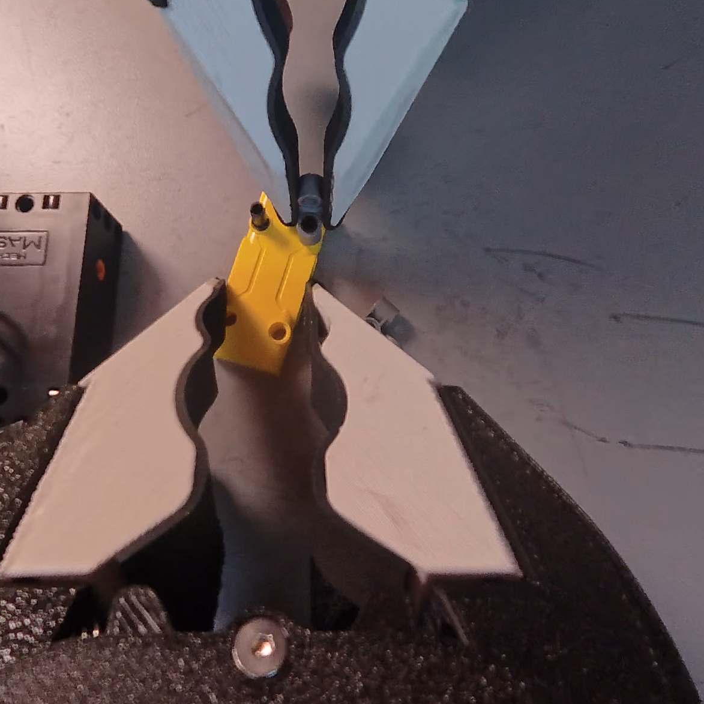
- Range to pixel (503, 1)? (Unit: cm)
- 17.8 centimetres.
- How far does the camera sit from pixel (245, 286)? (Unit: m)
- 0.146 metres.
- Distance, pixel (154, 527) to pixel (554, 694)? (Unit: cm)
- 5.1 centimetres.
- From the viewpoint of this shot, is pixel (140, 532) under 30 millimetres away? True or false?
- False.
